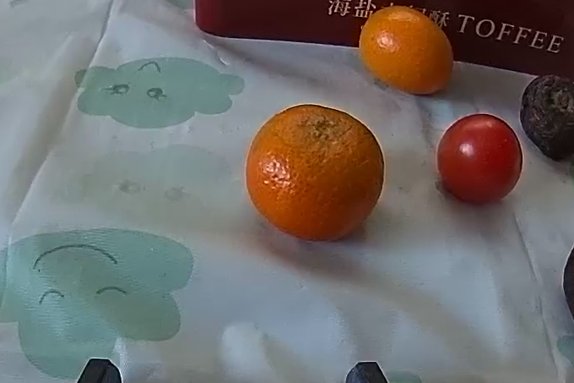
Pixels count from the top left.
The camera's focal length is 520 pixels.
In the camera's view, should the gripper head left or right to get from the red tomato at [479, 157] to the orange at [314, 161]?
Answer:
left
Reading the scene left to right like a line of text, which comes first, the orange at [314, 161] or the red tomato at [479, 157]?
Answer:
the orange
